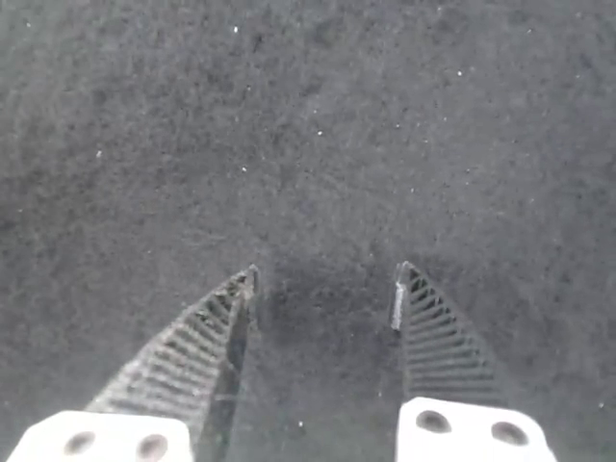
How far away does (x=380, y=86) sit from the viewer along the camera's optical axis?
12.6 centimetres

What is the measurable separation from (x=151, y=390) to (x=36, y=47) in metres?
0.106

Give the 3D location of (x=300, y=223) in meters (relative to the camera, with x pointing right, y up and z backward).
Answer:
(-0.001, 0.000, -0.128)

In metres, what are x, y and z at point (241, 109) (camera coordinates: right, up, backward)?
(-0.018, 0.034, -0.127)

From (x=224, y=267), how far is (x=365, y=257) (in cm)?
4.2

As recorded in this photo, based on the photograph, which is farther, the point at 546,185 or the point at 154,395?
the point at 546,185

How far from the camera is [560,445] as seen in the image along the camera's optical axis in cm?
12.8

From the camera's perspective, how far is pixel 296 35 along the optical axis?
0.126m

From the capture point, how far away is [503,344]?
127 millimetres

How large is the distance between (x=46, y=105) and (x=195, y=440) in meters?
0.106

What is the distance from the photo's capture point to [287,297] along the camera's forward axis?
0.129 metres

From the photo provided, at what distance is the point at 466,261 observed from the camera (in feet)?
0.415

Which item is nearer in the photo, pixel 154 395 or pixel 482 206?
pixel 154 395

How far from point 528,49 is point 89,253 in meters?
0.140

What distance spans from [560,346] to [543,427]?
0.96 inches

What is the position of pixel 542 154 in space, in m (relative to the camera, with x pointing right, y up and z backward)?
(0.068, 0.020, -0.125)

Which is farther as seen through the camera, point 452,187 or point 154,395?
point 452,187

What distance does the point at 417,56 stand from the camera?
0.125 m

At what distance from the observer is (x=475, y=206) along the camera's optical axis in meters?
0.126

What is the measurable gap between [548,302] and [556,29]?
78mm

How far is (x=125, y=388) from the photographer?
3.30 inches
